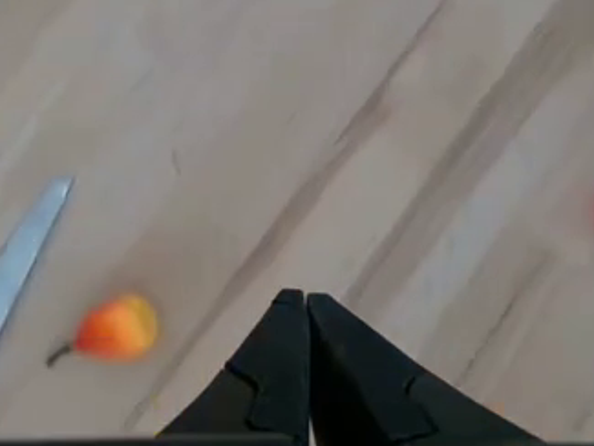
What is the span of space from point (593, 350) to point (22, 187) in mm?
291

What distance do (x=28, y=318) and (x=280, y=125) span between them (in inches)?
5.78

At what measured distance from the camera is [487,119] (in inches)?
12.05

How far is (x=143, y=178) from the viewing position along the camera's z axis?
0.885 feet

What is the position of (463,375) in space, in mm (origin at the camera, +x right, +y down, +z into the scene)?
(81, 75, 300)

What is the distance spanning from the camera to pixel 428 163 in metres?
0.299

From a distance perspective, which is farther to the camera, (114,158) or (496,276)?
(496,276)

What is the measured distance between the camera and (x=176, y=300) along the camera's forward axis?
27.1 centimetres

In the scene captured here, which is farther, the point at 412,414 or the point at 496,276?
the point at 496,276

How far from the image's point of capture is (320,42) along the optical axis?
28.9 centimetres

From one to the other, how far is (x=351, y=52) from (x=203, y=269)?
0.421 feet

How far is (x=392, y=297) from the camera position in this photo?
0.962 ft

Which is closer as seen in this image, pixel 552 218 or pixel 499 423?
pixel 499 423

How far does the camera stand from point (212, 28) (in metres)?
0.279

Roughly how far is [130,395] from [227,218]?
0.303 feet

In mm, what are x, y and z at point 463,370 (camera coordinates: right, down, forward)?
(81, 72, 300)

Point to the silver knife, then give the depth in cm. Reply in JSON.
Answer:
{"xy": [4, 306], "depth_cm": 25.5}

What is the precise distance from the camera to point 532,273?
309mm
